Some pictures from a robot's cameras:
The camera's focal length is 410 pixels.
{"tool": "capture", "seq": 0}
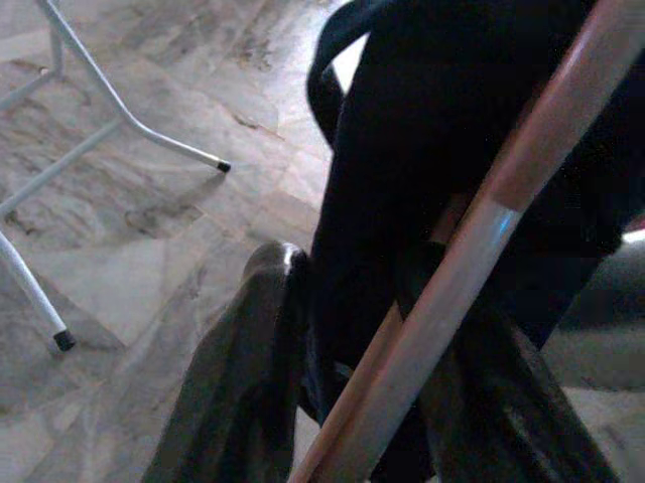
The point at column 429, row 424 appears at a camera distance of 0.065 m.
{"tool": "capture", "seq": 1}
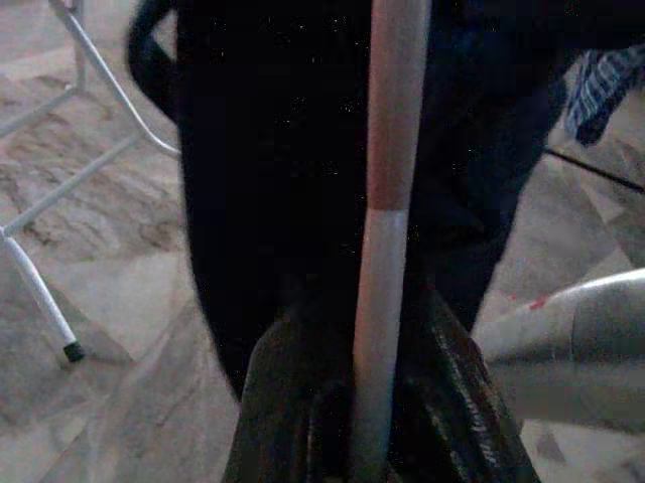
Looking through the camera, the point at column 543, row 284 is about 0.945 m away.
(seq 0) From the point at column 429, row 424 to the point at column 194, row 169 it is 1.002 m.
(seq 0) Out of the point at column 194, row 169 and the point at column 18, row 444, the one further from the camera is the point at column 194, row 169.
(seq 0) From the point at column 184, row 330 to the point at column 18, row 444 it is 0.297 m.
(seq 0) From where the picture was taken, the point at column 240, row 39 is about 1.310 m away.
